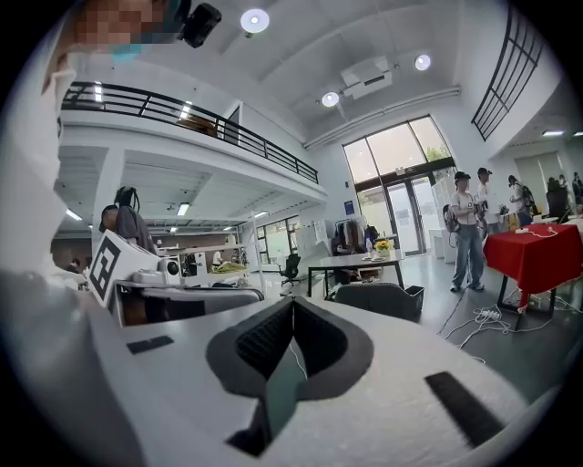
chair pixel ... (377,300)
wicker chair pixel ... Not in frame.
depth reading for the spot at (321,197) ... 4.7 m.
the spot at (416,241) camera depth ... 3.5 m.
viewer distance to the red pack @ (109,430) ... No red pack in view.
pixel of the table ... (354,263)
